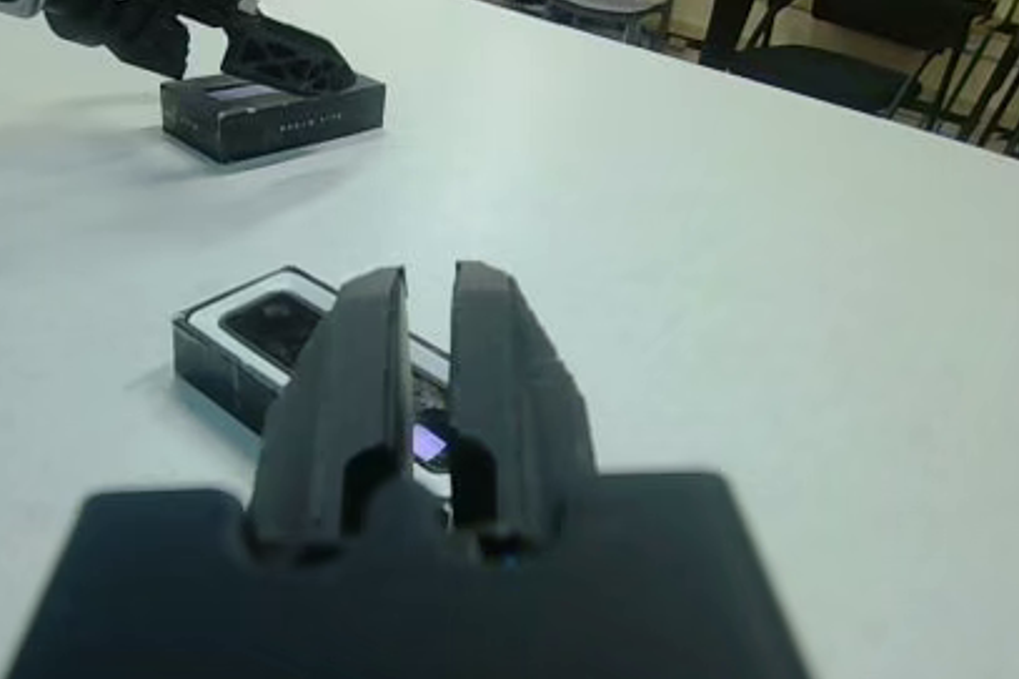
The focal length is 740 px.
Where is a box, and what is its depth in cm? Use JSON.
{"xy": [226, 119], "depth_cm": 36.8}
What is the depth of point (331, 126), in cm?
42.7
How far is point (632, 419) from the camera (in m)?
0.245
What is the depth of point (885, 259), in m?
0.393
